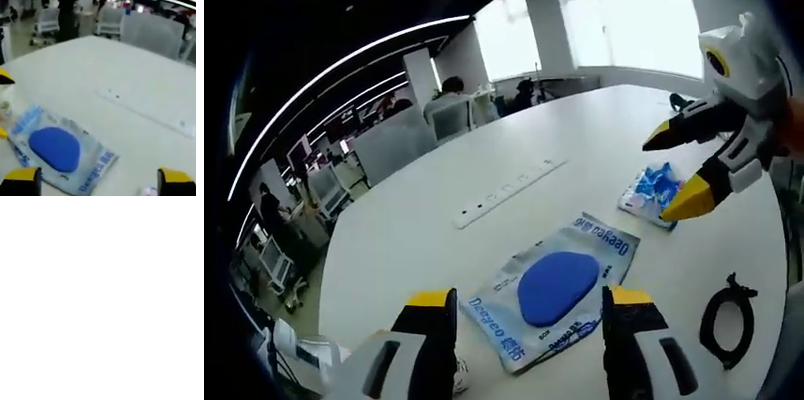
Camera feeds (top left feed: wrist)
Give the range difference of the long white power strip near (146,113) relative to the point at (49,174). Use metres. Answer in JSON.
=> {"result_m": 0.156}
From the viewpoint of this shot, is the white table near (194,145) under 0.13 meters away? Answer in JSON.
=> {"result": false}
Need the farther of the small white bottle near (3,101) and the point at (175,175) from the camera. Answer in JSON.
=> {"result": "small white bottle near (3,101)"}
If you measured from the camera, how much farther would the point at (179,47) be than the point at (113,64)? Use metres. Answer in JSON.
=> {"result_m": 0.334}
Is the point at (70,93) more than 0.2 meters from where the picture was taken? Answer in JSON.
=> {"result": true}
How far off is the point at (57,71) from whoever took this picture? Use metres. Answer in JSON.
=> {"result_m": 0.508}
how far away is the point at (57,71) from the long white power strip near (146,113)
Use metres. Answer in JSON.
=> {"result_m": 0.334}
